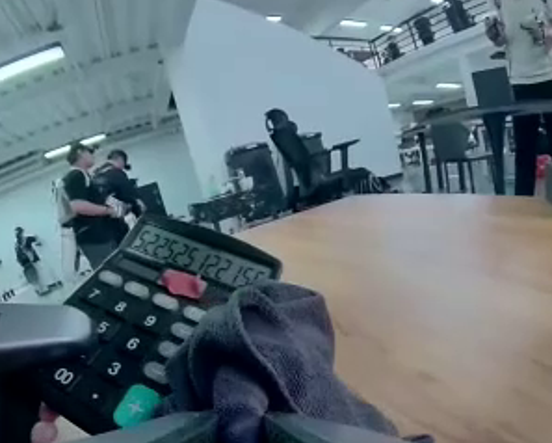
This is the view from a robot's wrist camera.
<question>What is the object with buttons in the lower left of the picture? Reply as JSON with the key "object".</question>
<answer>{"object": "calculator"}</answer>
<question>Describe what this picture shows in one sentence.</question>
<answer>A gripper camera looks over a wooden table with a calculator and a dark cloth on it, in a large bright room with office chairs and people in the background.</answer>
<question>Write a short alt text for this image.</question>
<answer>A dark cloth held against a black calculator at a wooden table in a busy indoor workspace.</answer>
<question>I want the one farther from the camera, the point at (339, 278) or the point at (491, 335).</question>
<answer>the point at (339, 278)</answer>
